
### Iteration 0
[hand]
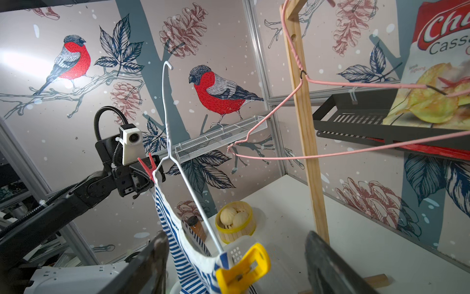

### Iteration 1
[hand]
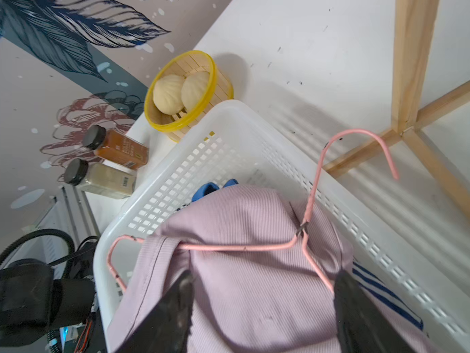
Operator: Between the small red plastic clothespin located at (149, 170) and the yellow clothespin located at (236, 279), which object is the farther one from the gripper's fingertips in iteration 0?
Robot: small red plastic clothespin
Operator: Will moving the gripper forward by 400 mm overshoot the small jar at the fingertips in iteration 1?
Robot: yes
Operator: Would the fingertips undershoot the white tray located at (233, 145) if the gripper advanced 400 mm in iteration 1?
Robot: no
